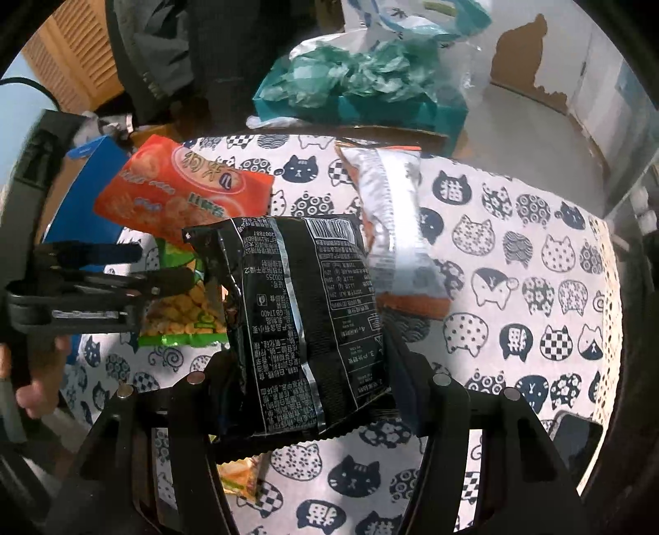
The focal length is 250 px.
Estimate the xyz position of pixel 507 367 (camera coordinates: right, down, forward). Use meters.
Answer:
(0.157, 0.085, 0.156)

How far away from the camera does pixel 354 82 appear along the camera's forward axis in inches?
11.21

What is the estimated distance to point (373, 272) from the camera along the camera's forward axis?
164 millimetres

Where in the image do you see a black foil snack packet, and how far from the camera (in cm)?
(297, 321), 9.0 cm

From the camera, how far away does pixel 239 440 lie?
0.074 m

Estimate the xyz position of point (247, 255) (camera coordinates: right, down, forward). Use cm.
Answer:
(-2.6, -0.4, 9.1)

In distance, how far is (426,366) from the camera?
82 millimetres

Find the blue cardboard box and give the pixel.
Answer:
(82,197)

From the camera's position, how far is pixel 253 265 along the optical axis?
0.297 feet

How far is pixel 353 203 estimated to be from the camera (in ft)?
0.775

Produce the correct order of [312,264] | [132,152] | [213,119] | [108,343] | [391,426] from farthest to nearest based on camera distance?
[132,152]
[213,119]
[108,343]
[391,426]
[312,264]

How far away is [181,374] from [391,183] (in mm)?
241

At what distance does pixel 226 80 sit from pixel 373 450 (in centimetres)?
51.6

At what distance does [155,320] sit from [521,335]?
0.999 ft

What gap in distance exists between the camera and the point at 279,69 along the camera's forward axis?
39.0 centimetres

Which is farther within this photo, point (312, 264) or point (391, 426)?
point (391, 426)

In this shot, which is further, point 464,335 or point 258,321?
point 464,335

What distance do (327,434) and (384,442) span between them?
0.111 metres

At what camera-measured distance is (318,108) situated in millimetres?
339
